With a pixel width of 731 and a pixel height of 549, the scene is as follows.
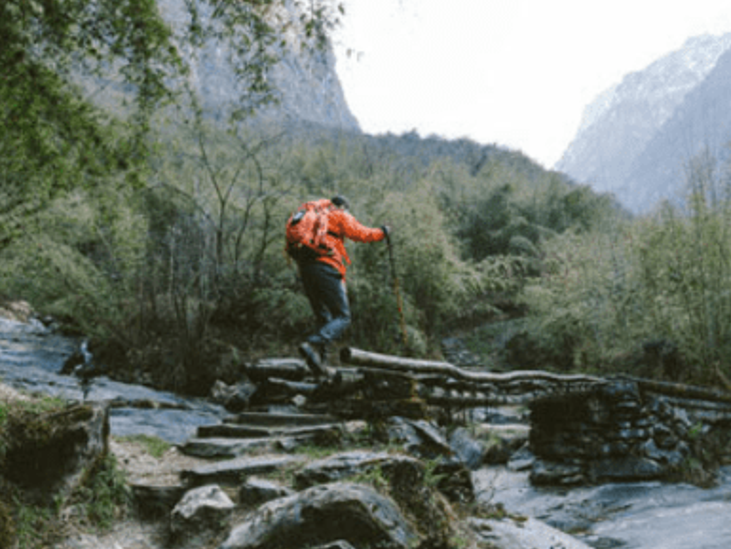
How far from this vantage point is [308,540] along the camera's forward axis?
113 inches

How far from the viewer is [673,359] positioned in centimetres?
903

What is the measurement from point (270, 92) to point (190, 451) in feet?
9.59

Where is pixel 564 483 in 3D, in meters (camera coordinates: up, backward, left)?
(-2.73, -7.47, -2.61)

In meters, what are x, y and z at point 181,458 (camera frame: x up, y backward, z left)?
(-1.45, -4.85, 1.42)

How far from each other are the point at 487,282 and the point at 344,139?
12922 mm

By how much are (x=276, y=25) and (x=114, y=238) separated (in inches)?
372

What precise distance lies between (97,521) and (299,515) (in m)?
1.20

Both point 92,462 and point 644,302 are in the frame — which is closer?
point 92,462

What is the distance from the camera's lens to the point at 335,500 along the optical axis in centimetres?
296

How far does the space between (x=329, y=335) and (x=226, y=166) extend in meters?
13.1

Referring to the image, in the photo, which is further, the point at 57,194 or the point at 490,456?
the point at 490,456

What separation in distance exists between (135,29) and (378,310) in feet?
32.0

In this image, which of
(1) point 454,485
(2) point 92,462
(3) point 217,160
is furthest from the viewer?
(3) point 217,160

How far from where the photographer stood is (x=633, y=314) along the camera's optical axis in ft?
35.8

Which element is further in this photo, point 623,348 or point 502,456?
point 623,348

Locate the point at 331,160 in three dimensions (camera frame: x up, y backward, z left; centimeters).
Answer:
(441, -2323, 124)

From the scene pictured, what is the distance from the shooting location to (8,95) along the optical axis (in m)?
4.44

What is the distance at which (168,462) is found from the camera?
4677 mm

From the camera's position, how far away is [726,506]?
234 inches

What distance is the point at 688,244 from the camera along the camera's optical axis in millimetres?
8710

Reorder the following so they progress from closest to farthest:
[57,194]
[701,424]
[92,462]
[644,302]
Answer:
[92,462] → [57,194] → [701,424] → [644,302]

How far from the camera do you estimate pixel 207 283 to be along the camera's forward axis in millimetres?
12967
